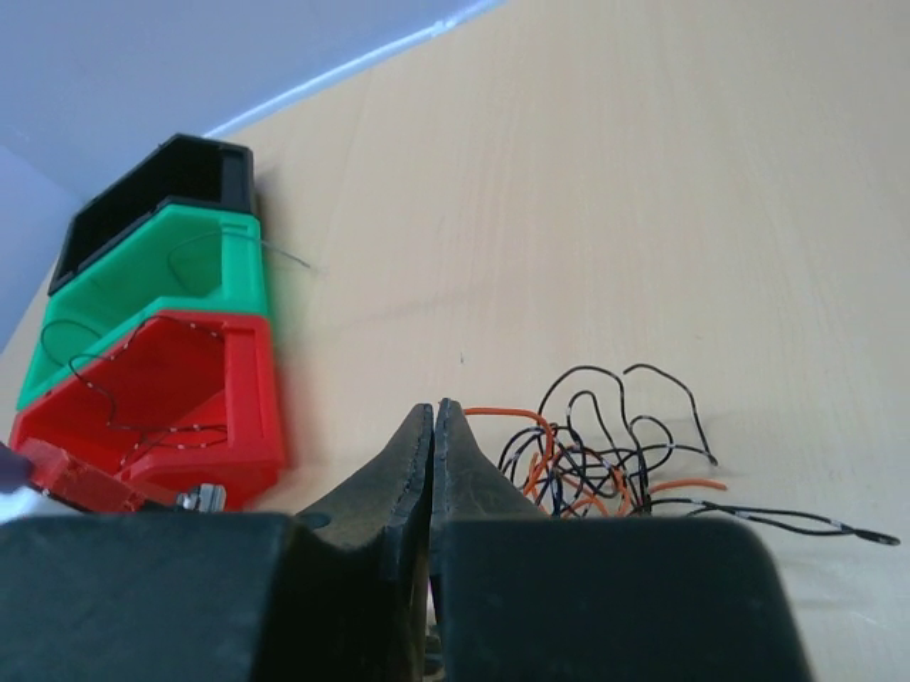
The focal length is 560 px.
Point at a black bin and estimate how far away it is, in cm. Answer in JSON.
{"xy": [191, 171], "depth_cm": 52.9}
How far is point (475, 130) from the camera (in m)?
0.424
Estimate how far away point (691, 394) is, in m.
0.245
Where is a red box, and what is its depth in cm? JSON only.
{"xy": [172, 412], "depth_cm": 40.5}
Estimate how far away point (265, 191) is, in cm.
54.1
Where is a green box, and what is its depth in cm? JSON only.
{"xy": [194, 259], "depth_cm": 46.0}
